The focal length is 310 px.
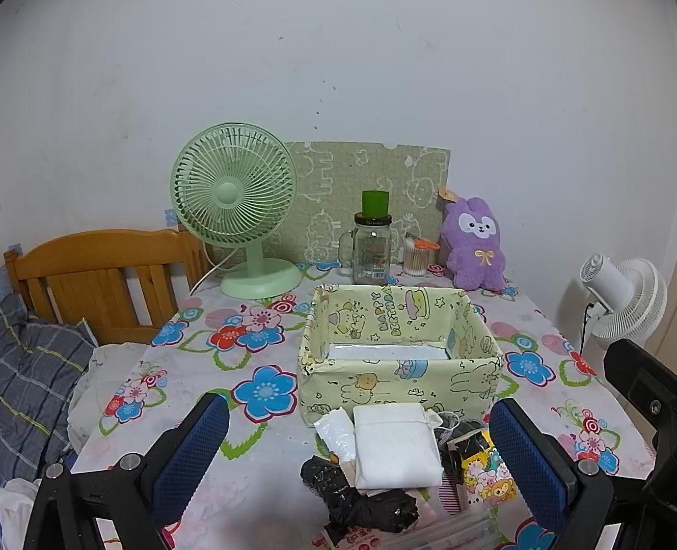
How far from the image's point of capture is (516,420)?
8.4 cm

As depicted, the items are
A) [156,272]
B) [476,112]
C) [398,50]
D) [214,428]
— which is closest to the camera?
[214,428]

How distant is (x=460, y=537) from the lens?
6.53 inches

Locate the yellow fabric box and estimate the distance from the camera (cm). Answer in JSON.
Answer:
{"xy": [399, 352], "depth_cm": 40.9}

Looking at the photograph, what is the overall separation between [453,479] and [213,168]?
0.521 meters

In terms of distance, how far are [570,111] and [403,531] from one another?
0.950 metres

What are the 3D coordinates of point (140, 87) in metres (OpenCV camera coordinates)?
(-0.499, -0.482, 0.564)

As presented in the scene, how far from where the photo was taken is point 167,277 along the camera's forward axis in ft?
2.445

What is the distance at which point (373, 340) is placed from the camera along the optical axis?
1.374 ft

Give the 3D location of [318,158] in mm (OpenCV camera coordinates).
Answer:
(-47, -261, 665)

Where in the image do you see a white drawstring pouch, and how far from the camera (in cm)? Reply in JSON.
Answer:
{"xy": [398, 452], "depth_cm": 21.7}

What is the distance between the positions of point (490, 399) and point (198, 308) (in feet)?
1.666

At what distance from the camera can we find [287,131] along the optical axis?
63.9 centimetres

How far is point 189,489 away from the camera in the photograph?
0.227 ft

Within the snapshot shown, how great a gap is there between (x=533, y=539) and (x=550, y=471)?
232 mm

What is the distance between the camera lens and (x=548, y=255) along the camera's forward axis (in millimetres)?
745

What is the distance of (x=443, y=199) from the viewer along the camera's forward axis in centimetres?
69.6

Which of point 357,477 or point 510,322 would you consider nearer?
point 357,477
